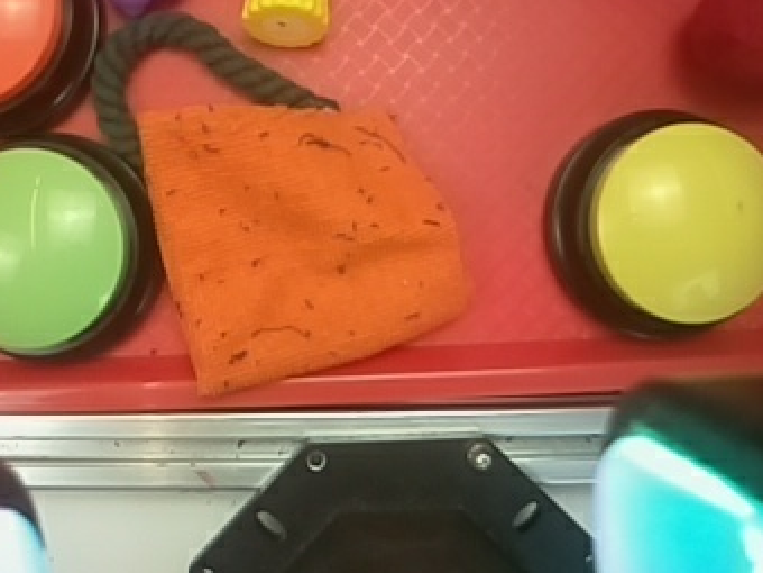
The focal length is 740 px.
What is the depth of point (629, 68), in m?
0.293
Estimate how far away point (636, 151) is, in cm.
26.0
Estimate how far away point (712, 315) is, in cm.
25.8
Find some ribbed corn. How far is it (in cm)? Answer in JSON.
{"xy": [286, 5], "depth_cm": 26.0}
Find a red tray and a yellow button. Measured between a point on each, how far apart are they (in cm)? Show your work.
Red tray: pixel (470, 32), depth: about 29.3 cm
Yellow button: pixel (690, 203), depth: about 25.5 cm
Gap in the image plane: about 9.9 cm
Depth gap = 29.3 - 25.5 = 3.8 cm
Distance = sqrt(gap in the image plane^2 + depth gap^2) = sqrt(9.9^2 + 3.8^2) = 10.6 cm
